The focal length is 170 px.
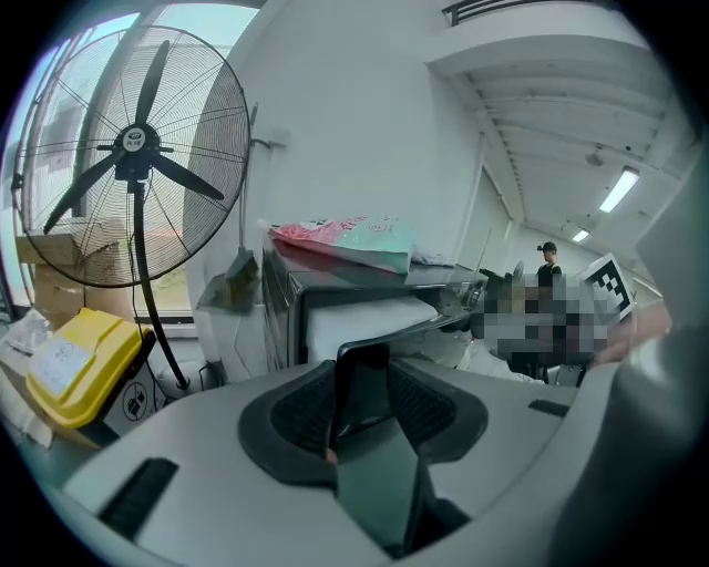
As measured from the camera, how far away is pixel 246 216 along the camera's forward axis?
63.7 centimetres

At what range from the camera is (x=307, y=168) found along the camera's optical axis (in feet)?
2.27

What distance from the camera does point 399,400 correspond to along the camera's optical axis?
0.259ft

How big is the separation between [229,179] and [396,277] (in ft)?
2.14

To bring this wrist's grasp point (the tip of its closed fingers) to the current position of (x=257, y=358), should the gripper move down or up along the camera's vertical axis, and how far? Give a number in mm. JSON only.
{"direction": "down", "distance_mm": 329}

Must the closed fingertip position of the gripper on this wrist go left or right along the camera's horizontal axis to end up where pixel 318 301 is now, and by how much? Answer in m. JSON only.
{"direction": "left", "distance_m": 0.041}

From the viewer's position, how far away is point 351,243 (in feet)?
0.72

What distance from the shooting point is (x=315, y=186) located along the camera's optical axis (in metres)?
0.75

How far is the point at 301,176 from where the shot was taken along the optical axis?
695 millimetres

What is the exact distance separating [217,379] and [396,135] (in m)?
1.76

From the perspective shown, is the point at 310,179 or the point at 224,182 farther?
the point at 310,179

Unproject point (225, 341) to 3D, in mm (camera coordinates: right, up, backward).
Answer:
(-577, -268, -608)

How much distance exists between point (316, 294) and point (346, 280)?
0.03 meters

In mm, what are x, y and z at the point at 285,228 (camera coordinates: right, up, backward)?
(-119, 89, -263)

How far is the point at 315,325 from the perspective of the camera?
143 millimetres

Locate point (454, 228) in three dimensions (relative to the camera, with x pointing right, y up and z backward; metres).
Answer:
(1.075, 0.573, -1.627)

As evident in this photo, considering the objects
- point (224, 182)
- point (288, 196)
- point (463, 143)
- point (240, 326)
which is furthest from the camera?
point (463, 143)

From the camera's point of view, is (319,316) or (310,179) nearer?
(319,316)

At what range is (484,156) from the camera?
1.60 metres

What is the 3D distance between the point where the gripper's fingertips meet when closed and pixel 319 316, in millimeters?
56

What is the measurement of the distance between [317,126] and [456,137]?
1369 millimetres

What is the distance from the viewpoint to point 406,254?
0.20m

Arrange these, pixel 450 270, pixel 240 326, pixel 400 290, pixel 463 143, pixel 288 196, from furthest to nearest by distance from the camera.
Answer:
pixel 463 143, pixel 288 196, pixel 240 326, pixel 450 270, pixel 400 290

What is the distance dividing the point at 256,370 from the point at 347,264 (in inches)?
34.43

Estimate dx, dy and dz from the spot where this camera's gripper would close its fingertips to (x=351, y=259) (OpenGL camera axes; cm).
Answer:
(-1.4, 8.4, -12.6)

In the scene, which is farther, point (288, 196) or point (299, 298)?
point (288, 196)

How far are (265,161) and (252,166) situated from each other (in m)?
0.06
